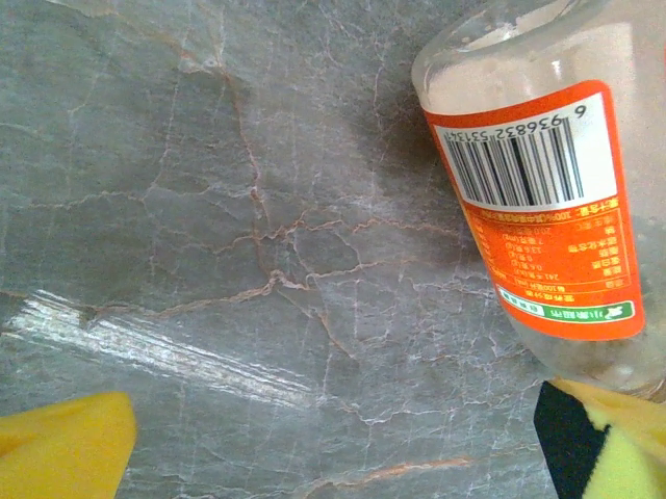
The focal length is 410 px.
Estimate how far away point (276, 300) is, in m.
0.137
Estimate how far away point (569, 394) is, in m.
0.080
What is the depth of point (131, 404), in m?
0.133
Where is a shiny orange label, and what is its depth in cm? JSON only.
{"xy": [535, 165], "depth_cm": 8.6}
